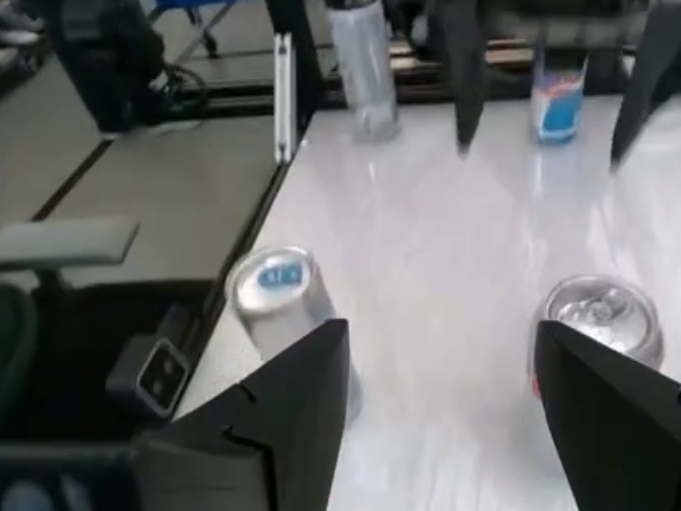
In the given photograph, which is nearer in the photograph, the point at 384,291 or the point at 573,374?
the point at 573,374

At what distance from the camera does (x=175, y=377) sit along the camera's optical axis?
0.418 meters

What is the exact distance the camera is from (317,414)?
0.262 feet

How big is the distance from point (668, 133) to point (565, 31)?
362mm

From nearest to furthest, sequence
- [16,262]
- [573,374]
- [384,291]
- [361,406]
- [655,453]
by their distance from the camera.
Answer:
1. [655,453]
2. [573,374]
3. [361,406]
4. [384,291]
5. [16,262]

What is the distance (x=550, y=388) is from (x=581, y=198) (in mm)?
444

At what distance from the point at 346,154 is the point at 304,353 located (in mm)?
555

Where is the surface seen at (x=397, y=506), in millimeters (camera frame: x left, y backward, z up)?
(-36, -327, -158)

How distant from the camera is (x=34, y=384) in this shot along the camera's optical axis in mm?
487

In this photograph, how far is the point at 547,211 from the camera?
0.481m

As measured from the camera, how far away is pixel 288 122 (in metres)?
0.647

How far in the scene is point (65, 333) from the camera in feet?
1.700

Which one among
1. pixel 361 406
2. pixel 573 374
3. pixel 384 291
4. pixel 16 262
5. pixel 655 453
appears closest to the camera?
pixel 655 453

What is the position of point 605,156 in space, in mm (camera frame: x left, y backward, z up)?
(-277, -519, 104)

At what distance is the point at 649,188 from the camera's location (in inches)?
18.61

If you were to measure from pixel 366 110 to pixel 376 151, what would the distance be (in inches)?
1.87

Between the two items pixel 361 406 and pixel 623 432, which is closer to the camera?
pixel 623 432

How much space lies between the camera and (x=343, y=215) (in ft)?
1.788

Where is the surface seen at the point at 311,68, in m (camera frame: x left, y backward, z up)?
(0.036, -0.682, 0.241)

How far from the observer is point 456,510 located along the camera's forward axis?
0.316 metres

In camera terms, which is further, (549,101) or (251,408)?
(549,101)

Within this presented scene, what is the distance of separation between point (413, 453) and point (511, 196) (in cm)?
27.7

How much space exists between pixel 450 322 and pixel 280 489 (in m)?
0.368
